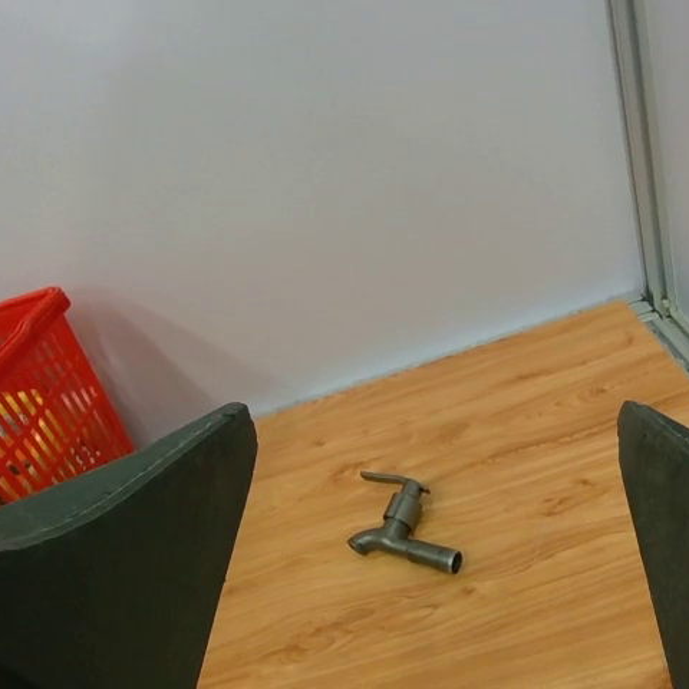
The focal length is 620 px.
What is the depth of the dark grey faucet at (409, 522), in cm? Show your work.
True size ≈ 6.7 cm
Edge pixels: (403, 556), (418, 483)
Size in pixels = sqrt((418 - 403)^2 + (556 - 483)^2) = 75 px
Distance from the camera = focal length * true size / size in pixels = 620 * 6.7 / 75 = 55.4 cm
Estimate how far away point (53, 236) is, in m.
0.669
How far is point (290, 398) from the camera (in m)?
0.809
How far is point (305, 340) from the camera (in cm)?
77.1
